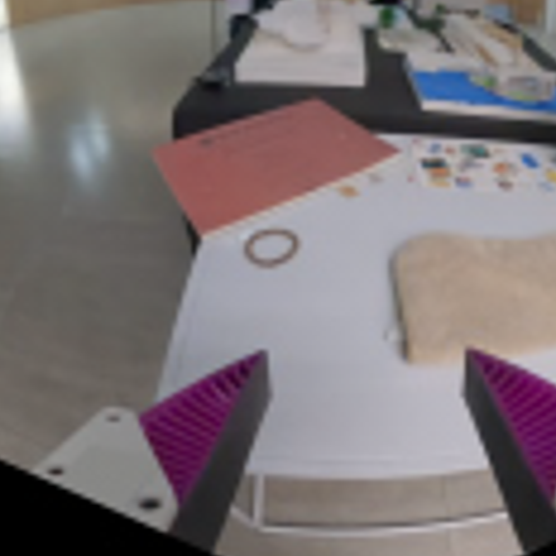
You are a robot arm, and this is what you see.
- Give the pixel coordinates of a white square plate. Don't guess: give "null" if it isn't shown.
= null
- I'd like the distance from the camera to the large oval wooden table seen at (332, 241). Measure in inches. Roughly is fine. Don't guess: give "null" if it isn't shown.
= null
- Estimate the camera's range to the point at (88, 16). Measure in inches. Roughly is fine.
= 197
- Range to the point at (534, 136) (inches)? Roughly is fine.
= 32
